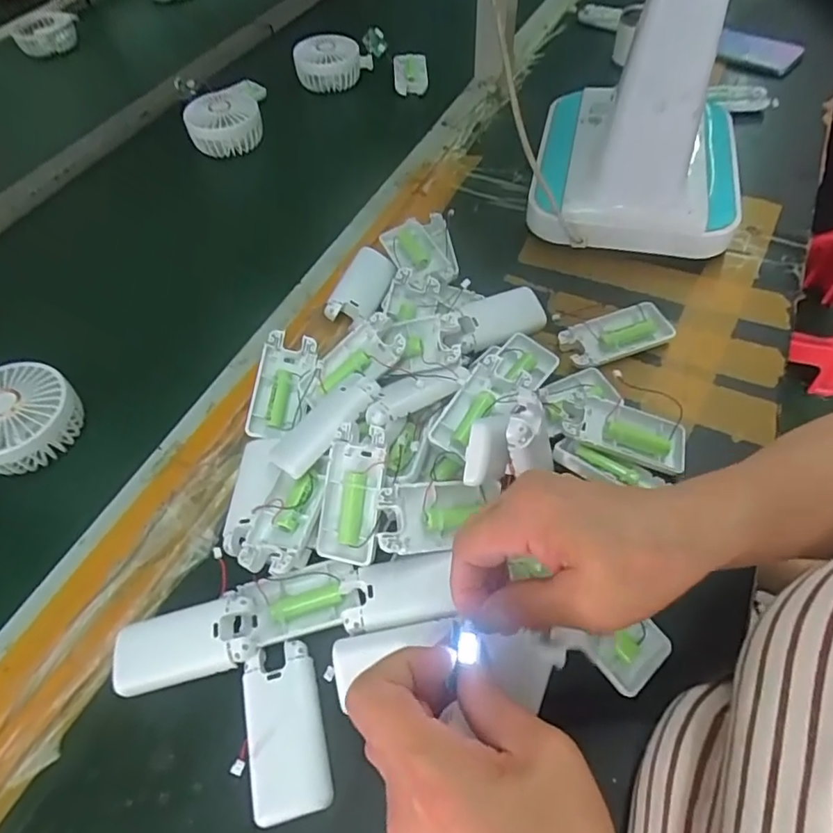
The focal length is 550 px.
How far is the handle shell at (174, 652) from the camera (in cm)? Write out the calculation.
Endpoints: (113, 653), (233, 620)
Actual size ≈ 8.0 cm
Size in pixels = √((233 − 113)² + (653 − 620)²) = 124 px
Distance = focal length × actual size / size in pixels = 550 × 8.0 / 124 = 35.5 cm
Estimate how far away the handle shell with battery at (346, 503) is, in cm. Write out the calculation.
Endpoints: (361, 442), (344, 562)
Actual size ≈ 8.3 cm
Size in pixels = √((361 − 344)² + (562 − 442)²) = 121 px
Distance = focal length × actual size / size in pixels = 550 × 8.3 / 121 = 37.7 cm
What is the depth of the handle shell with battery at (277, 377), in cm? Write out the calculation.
Endpoints: (283, 331), (258, 438)
Actual size ≈ 9.2 cm
Size in pixels = √((283 − 258)² + (438 − 331)²) = 110 px
Distance = focal length × actual size / size in pixels = 550 × 9.2 / 110 = 46.0 cm
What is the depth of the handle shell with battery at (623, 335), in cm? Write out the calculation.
Endpoints: (561, 349), (664, 316)
Actual size ≈ 9.4 cm
Size in pixels = √((664 − 561)² + (349 − 316)²) = 108 px
Distance = focal length × actual size / size in pixels = 550 × 9.4 / 108 = 47.9 cm
